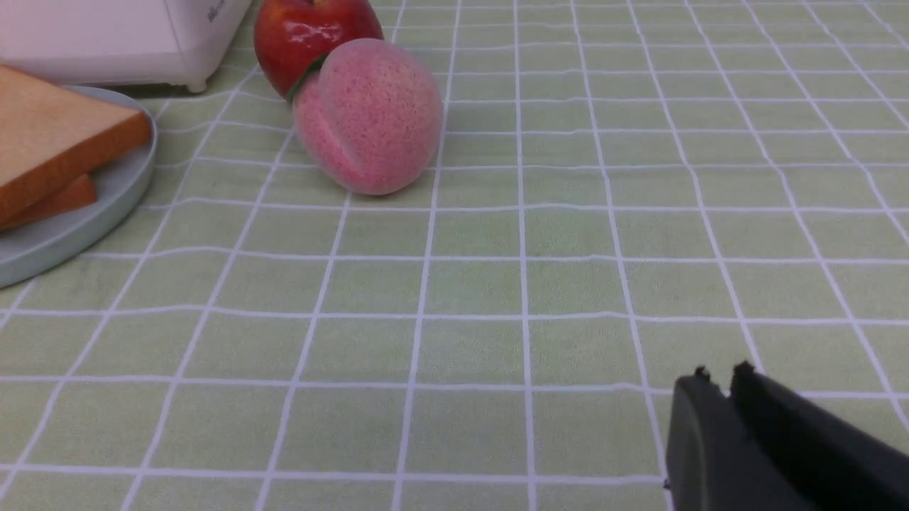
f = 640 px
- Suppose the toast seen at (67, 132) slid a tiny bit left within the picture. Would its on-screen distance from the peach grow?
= yes
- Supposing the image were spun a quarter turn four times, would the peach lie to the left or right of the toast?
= right
